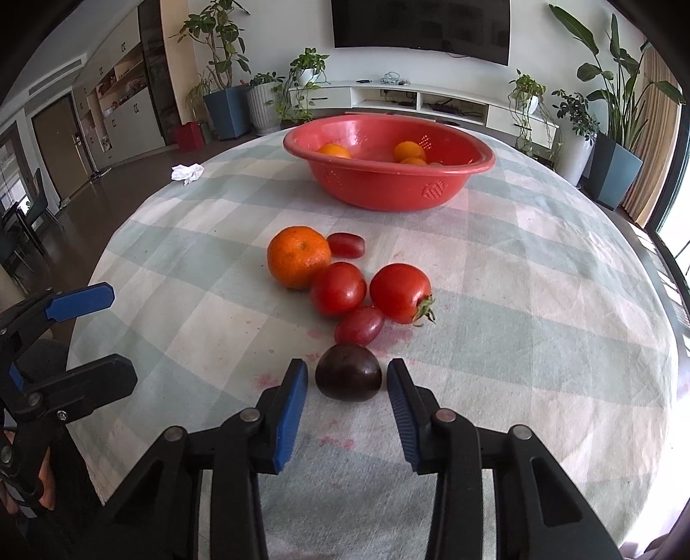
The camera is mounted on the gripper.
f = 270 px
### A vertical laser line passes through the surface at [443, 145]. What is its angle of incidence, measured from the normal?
64 degrees

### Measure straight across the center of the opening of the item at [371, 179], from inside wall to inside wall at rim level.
18.4cm

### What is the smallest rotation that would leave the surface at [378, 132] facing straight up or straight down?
64 degrees

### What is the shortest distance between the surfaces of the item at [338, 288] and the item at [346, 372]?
2.3cm

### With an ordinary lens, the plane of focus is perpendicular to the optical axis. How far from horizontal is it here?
42 degrees

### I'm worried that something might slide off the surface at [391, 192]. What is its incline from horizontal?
64 degrees

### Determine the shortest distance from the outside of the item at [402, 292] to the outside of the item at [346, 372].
2.6cm

